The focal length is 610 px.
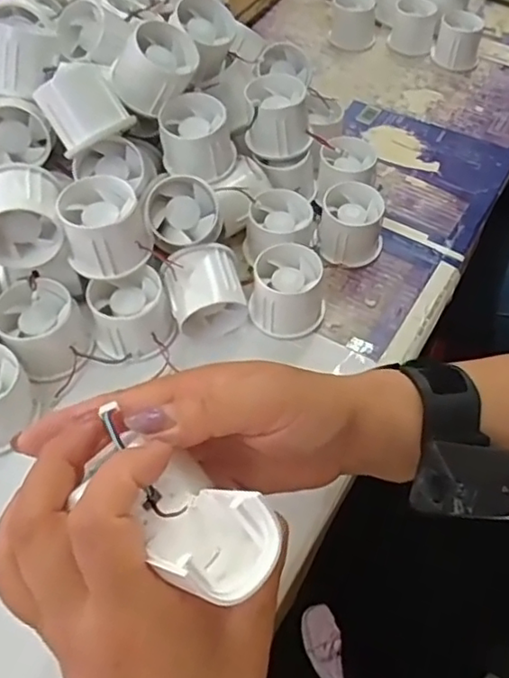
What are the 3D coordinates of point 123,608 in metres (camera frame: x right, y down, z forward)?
(-0.042, 0.090, 0.226)

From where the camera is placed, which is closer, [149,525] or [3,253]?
[149,525]

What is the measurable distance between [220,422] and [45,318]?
8.96 inches

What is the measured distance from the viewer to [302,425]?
0.899ft

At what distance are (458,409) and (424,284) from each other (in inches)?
7.95

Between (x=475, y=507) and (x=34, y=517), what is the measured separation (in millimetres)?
181

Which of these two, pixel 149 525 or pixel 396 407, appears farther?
pixel 396 407

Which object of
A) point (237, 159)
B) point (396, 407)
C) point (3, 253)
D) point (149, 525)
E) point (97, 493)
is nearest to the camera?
point (97, 493)

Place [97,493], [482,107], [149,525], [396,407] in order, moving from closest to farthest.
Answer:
[97,493] → [149,525] → [396,407] → [482,107]

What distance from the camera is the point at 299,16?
29.38 inches

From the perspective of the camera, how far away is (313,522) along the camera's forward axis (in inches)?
15.74

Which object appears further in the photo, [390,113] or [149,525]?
[390,113]

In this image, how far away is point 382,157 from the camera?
586 mm

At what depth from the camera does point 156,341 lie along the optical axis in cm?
45.4

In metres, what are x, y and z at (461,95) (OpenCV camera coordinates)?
(0.237, -0.279, 0.645)

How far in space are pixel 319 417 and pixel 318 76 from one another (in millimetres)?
523

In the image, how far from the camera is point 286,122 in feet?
1.55

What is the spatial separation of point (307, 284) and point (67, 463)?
0.24 meters

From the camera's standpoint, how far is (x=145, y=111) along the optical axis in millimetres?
469

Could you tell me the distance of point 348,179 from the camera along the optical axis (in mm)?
501

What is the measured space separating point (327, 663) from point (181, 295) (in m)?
0.65

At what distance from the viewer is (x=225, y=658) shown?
0.23 m

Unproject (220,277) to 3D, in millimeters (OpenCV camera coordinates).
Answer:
(-23, -46, 437)
